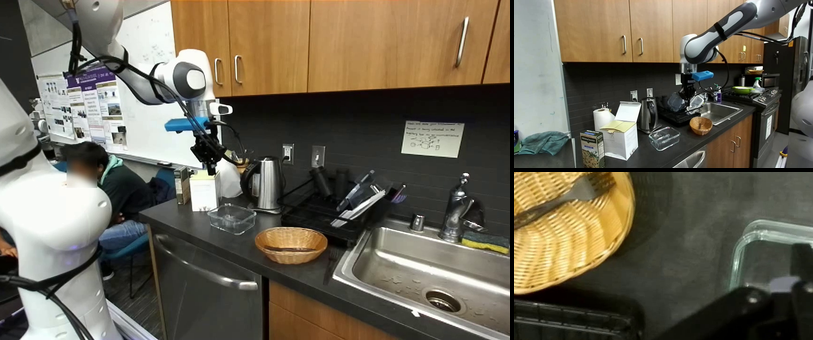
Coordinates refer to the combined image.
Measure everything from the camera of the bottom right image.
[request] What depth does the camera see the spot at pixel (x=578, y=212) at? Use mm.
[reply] 477 millimeters
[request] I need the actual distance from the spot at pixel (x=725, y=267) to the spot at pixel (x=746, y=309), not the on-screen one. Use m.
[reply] 0.363 meters
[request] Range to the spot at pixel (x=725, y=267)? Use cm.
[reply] 47.2 centimeters
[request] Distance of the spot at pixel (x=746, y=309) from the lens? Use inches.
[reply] 4.4 inches
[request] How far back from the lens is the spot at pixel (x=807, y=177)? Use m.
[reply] 0.401 meters
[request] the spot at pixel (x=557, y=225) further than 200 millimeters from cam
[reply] yes
